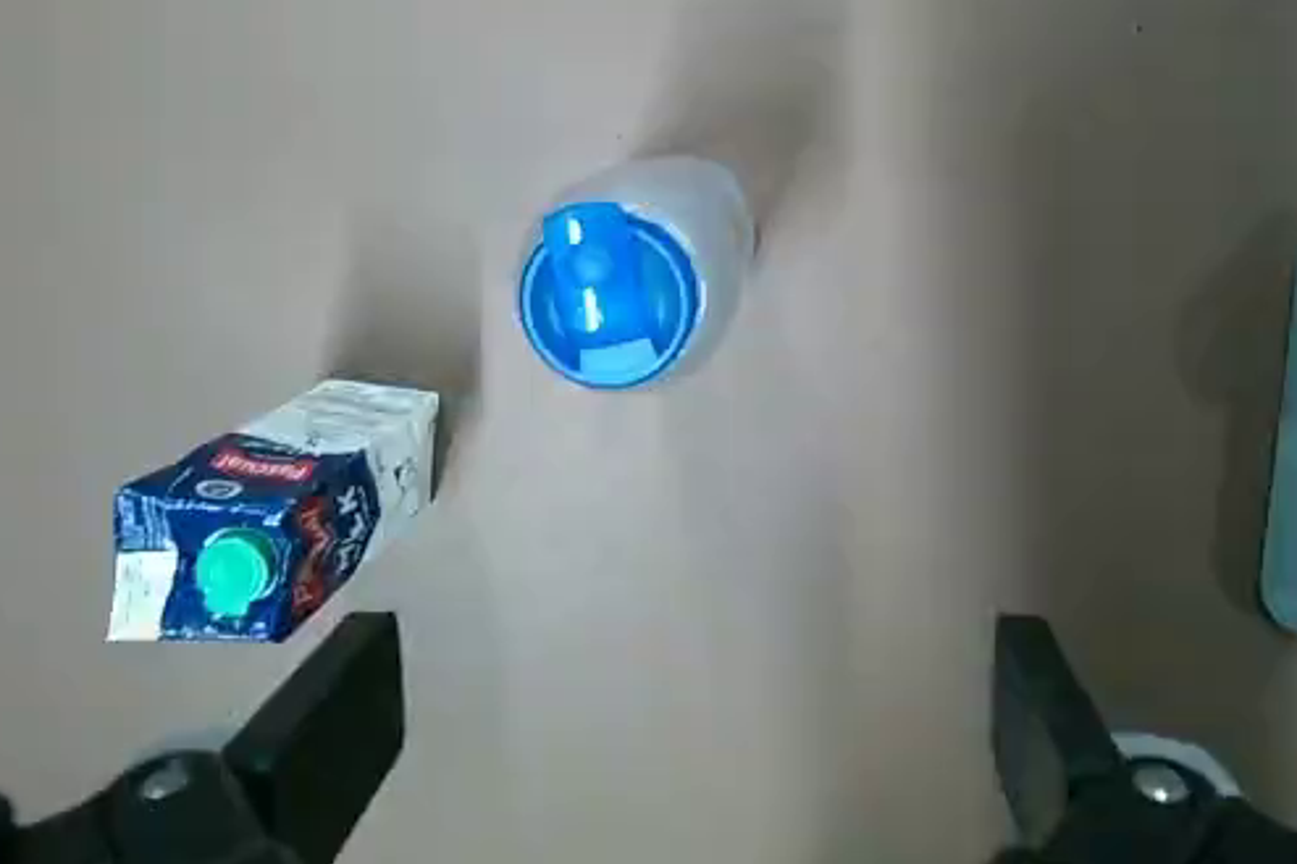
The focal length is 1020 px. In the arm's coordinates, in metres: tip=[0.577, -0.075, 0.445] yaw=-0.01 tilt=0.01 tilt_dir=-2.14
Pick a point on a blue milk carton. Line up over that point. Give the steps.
Blue milk carton: pixel (237, 537)
Spot straight below the gripper: (762, 282)
Offset right in the image ≈ -0.219 m
Offset up in the image ≈ -0.086 m
Image right, in the arm's axes = (cos(yaw), sin(yaw)) = (cos(-0.01), sin(-0.01)) = (1.000, -0.010)
Image up, in the arm's axes = (-sin(yaw), cos(yaw)) = (0.010, 1.000)
Move = offset right × image right + offset up × image up = -0.219 × (1.000, -0.010) + (-0.086) × (0.010, 1.000) = (-0.220, -0.084) m
Goal = tip + move = (0.577, -0.075) + (-0.220, -0.084) = (0.357, -0.159) m
Length of the move = √((-0.220)² + (-0.084)²) = 0.235 m
Lined up before the move (within 0.02 m)? 0.235 ≥ 0.02, so no
